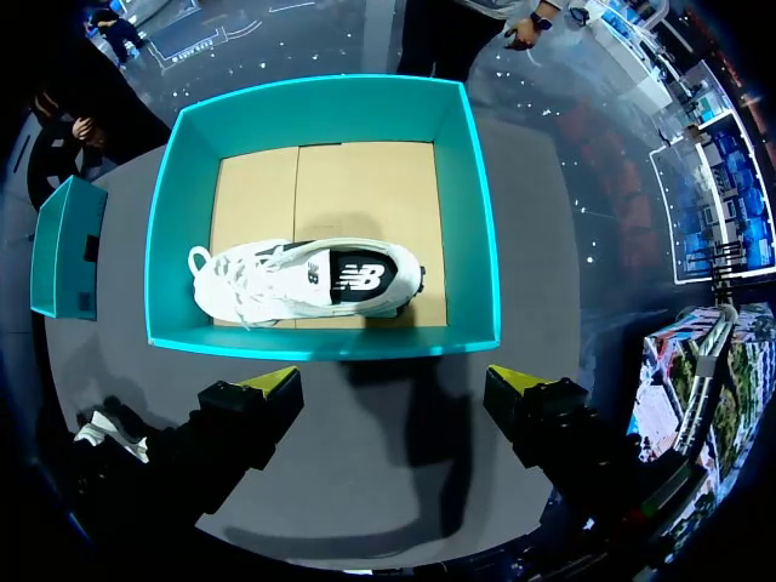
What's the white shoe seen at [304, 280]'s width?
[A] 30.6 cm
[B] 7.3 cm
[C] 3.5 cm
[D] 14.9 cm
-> B
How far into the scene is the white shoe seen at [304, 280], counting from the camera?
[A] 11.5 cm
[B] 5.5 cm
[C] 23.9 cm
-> C
